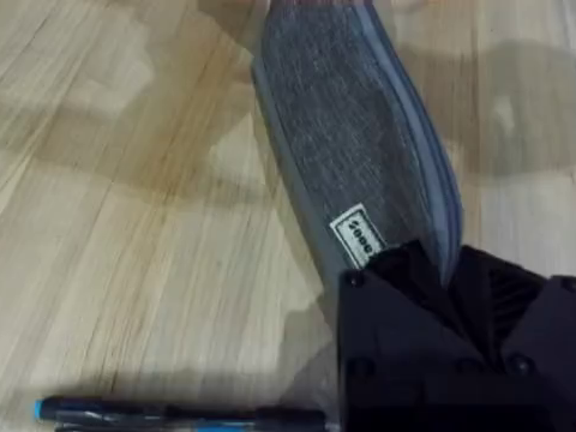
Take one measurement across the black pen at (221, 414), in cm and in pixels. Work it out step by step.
Actual size ≈ 12.7 cm
Endpoints: (35, 414), (324, 414)
Apparent size = 324 − 35 = 289 px
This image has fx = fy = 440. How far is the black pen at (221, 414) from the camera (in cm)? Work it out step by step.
Distance from the camera = focal length × actual size ÷ apparent size = 440 × 12.7 ÷ 289 = 19.3 cm
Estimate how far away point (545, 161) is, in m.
0.33
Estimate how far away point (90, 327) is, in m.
0.22
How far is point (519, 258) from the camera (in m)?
0.28
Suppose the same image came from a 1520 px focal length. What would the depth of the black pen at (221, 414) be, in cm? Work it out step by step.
Distance from the camera = focal length × actual size ÷ apparent size = 1520 × 12.7 ÷ 289 = 66.8 cm
